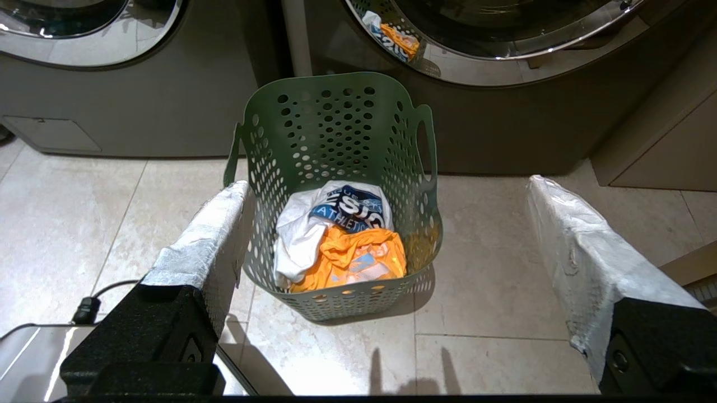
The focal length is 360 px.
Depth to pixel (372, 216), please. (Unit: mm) 673mm
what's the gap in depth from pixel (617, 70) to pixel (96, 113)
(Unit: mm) 154mm
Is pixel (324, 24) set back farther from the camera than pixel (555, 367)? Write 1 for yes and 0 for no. 0
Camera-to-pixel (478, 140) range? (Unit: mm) 774mm
